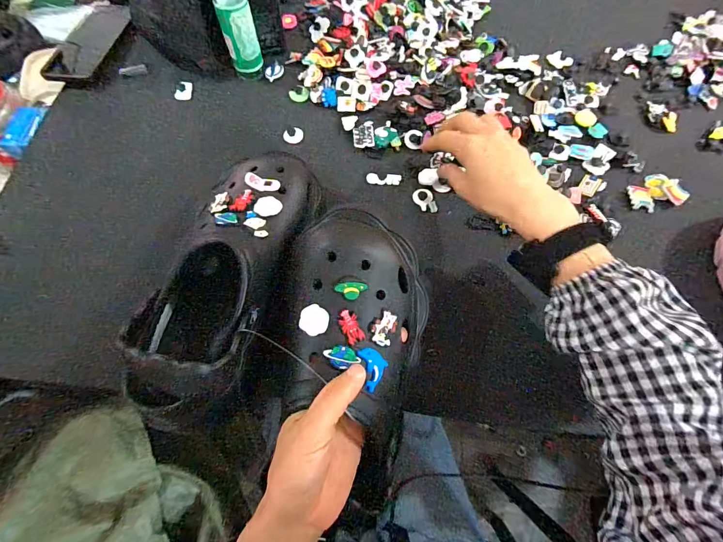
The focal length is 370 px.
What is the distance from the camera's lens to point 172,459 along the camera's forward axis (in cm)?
61.7

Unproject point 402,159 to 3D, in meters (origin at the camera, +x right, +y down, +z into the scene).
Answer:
(0.050, -0.138, 0.455)

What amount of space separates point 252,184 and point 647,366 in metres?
0.35

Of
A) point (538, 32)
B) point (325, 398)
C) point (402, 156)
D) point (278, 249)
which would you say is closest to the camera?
point (325, 398)

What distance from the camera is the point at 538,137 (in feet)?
1.52

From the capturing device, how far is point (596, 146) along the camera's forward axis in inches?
18.13

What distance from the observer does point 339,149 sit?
464 mm

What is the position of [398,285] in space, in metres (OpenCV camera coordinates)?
(0.030, 0.012, 0.299)

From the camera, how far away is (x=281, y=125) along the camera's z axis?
483mm

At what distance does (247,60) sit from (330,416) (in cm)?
46.0

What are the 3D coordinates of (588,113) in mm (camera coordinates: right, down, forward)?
(297, -207, 485)

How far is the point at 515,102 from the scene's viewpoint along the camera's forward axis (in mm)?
492

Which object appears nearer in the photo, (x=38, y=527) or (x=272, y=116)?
(x=272, y=116)

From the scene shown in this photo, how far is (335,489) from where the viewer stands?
26.3 centimetres

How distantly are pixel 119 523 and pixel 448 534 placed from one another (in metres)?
0.50

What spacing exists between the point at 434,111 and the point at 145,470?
707mm

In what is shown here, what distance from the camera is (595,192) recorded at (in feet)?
1.43

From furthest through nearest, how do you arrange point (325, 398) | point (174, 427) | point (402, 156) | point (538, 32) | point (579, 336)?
1. point (174, 427)
2. point (538, 32)
3. point (402, 156)
4. point (579, 336)
5. point (325, 398)

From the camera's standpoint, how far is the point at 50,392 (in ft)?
2.20

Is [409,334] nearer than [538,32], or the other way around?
[409,334]

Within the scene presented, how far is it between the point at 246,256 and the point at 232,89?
332mm

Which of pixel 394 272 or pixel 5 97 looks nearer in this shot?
pixel 394 272

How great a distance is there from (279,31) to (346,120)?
0.16 metres
